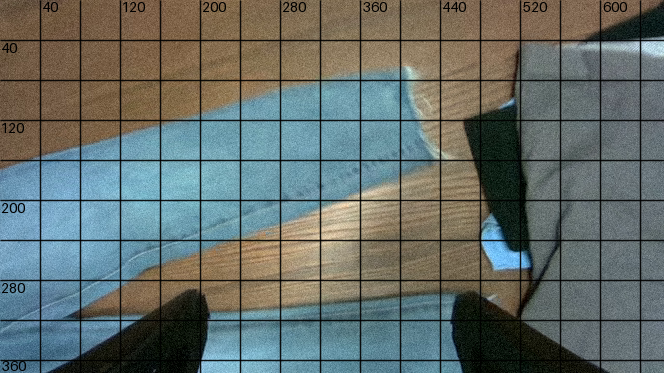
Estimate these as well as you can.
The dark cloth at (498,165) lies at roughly 0.372 m from the camera.
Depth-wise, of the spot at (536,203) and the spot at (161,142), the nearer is the spot at (536,203).
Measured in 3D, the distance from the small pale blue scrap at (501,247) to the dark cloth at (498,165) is 0.091 m.
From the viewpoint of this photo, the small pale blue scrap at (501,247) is 0.369 m away.
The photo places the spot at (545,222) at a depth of 0.341 m.
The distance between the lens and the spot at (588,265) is 0.336 m.
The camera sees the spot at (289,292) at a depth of 0.408 m.
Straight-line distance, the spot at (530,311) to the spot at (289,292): 0.269 m.
